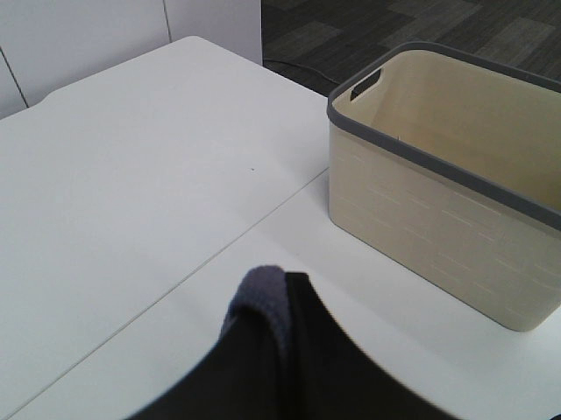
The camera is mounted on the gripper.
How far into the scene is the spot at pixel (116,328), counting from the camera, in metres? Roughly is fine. 0.55m
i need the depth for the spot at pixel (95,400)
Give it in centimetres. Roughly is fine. 49cm
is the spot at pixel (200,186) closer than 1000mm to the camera yes
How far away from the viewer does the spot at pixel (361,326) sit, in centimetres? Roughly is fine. 55cm
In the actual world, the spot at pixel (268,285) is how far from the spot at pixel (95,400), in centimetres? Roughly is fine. 48cm
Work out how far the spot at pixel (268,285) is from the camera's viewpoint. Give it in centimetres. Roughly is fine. 11cm
